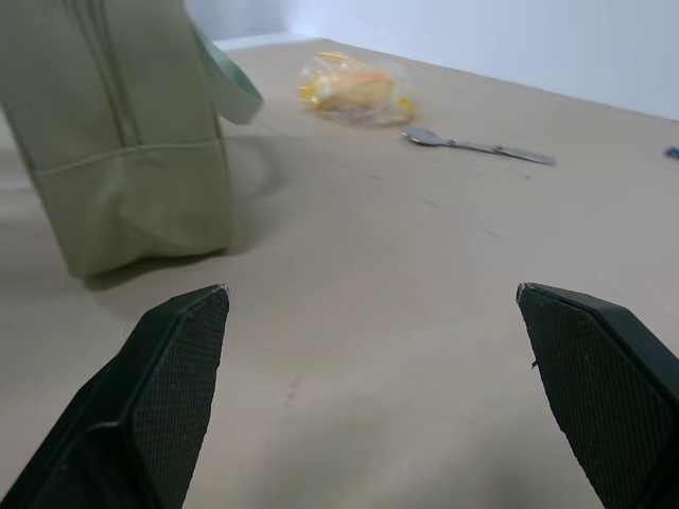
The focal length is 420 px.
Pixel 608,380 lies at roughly 6.9 centimetres from the camera.
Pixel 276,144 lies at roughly 38.9 centimetres from the camera.
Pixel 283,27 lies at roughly 91.0 centimetres from the camera.
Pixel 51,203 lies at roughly 19.8 centimetres from the camera.
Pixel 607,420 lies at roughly 7.0 centimetres from the camera.
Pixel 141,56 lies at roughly 18.6 centimetres from the camera.
